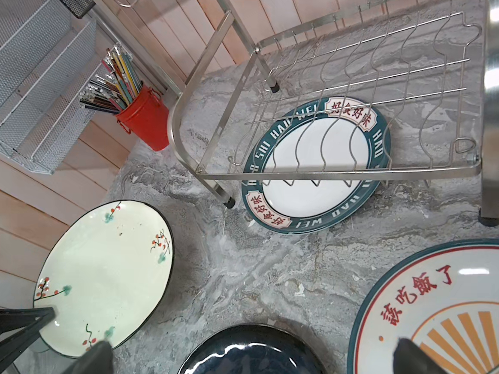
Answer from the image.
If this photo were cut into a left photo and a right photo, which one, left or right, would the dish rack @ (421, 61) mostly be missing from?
Left.
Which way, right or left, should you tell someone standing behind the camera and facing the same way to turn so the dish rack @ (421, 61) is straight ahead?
Right.
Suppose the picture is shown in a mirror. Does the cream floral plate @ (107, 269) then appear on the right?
Yes.
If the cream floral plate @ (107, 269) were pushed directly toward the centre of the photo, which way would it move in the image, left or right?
Right.
